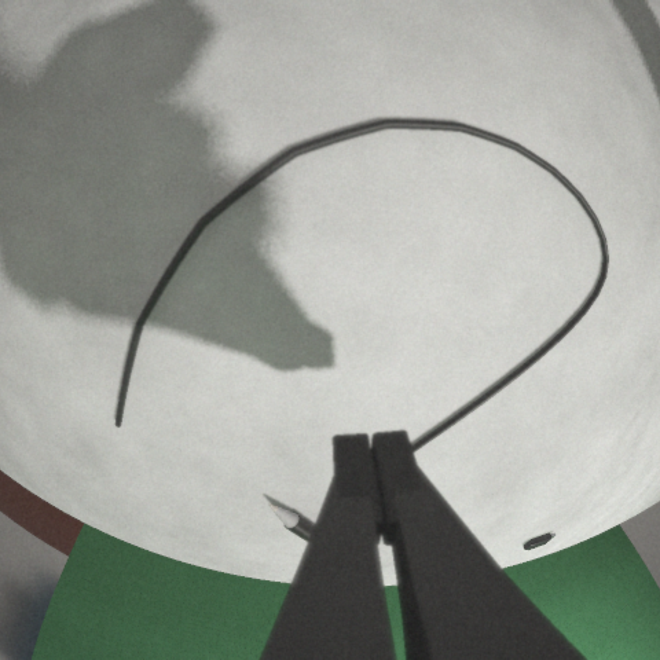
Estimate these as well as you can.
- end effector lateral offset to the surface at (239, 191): Left 3.6 cm
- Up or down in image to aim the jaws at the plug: Down
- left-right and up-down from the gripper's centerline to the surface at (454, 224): Right 3.0 cm and up 5.8 cm
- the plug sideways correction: Right 20.4 cm
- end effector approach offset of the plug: 2.9 cm
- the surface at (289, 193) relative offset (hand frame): Left 2.2 cm, up 6.6 cm and forward 3.3 cm
